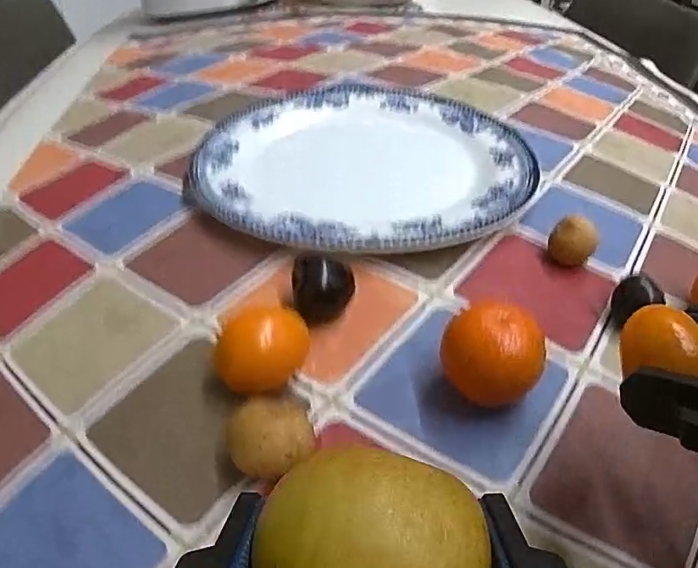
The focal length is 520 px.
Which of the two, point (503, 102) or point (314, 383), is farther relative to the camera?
point (503, 102)

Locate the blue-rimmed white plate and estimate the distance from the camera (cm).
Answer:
(241, 158), 32.7 cm

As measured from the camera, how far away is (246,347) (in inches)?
7.14

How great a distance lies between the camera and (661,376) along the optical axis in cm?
12.0

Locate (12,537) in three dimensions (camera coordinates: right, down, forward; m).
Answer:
(-0.126, 0.086, 0.145)

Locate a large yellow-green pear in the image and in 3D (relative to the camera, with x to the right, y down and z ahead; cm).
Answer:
(373, 565), at (0.4, 4.4, 7.3)

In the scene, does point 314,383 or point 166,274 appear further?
point 166,274

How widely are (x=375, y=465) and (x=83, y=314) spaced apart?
0.649 feet

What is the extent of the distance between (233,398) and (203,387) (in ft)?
0.046

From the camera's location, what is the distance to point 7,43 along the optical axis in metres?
0.706

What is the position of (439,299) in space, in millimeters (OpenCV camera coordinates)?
(41, 7, 236)

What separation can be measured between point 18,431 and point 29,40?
90.2cm

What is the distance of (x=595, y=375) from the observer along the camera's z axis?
0.664 feet

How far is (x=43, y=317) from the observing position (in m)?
0.231

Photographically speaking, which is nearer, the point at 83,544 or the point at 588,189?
the point at 83,544

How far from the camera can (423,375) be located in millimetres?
203

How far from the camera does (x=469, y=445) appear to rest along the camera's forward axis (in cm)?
17.8

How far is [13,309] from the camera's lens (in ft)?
0.778

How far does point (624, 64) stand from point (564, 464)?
2.223 feet
